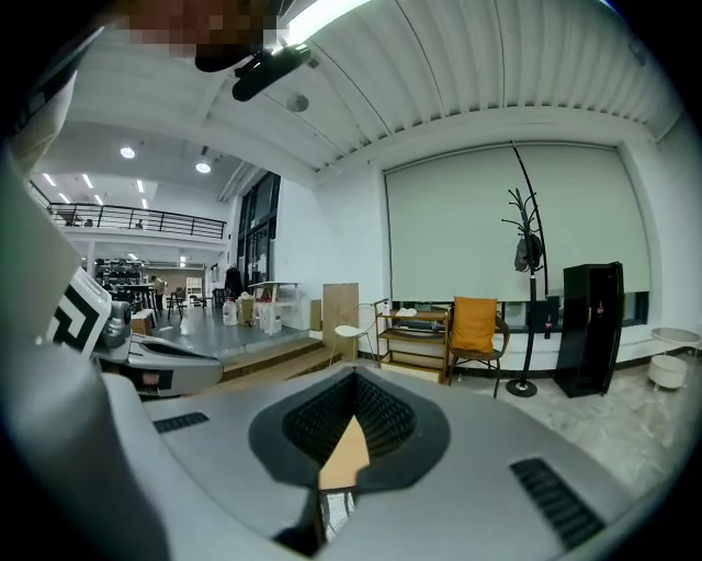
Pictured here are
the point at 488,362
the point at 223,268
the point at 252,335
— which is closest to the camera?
the point at 488,362

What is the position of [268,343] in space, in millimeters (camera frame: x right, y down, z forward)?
(-1117, 765, 1911)

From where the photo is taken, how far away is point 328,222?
8.034 feet

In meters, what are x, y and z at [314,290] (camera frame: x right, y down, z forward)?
(-0.651, 0.110, 2.576)

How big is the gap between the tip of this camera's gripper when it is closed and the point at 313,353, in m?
2.14

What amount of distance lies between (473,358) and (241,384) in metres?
1.95

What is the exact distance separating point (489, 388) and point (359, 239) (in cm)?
219.3

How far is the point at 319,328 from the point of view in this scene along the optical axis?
2.45m

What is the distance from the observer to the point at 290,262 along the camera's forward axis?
116.40 inches

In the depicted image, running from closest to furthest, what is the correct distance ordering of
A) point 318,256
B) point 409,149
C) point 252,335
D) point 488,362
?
point 488,362 → point 409,149 → point 252,335 → point 318,256

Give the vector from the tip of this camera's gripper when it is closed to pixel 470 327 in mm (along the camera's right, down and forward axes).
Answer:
(1014, 325, 1151)

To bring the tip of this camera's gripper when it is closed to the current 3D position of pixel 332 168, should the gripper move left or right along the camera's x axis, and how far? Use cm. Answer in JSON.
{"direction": "left", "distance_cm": 33.7}

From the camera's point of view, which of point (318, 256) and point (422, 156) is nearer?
point (422, 156)

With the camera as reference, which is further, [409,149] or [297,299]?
[297,299]

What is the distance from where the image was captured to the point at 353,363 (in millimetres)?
1929

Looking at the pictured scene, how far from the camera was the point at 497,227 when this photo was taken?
1.38 m

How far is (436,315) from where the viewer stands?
137.1 cm

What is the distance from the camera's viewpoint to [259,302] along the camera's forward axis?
2.56 m

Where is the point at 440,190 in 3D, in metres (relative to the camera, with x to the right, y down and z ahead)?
(1.032, -1.143, 1.716)

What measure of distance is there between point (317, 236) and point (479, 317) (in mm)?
2415

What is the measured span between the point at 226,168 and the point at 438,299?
7269 mm

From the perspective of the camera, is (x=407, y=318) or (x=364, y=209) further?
(x=364, y=209)

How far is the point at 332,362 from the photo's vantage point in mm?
1907

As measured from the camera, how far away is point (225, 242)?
5.76 metres

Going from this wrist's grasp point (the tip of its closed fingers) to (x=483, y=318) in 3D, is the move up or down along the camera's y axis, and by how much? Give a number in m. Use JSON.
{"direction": "down", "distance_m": 0.251}

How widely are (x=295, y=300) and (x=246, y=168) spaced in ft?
17.39

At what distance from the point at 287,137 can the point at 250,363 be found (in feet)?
9.13
